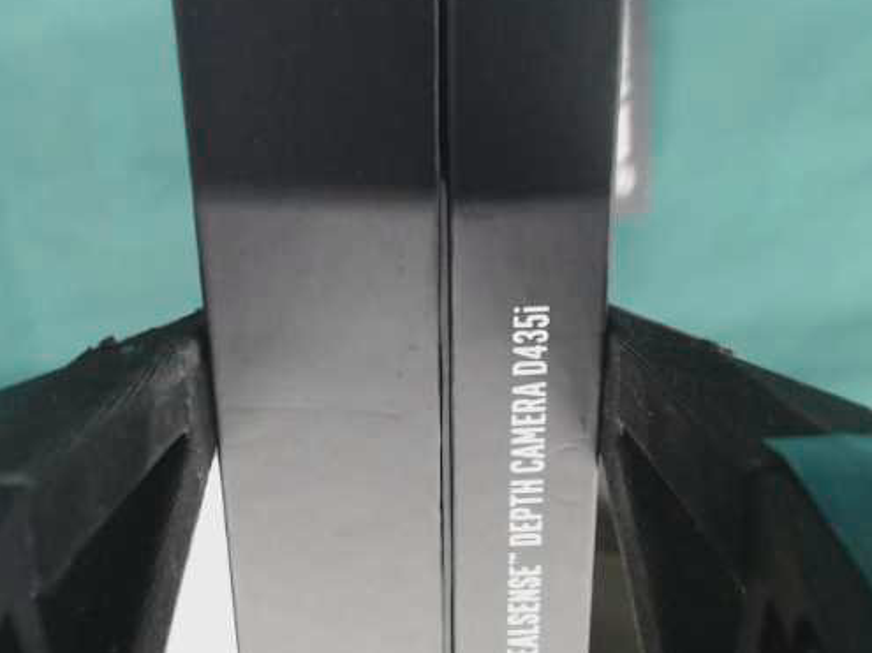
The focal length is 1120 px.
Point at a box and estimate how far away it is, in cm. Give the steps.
Location: (409, 280)
Endpoints: (203, 273), (606, 273)
Size in the image = 606 − 203 = 403 px
True size ≈ 5.3 cm
Depth = focal length × true size ÷ size in the image = 1120 × 5.3 ÷ 403 = 14.7 cm
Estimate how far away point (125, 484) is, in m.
0.127
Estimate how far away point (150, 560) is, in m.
0.136
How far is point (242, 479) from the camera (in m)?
0.158
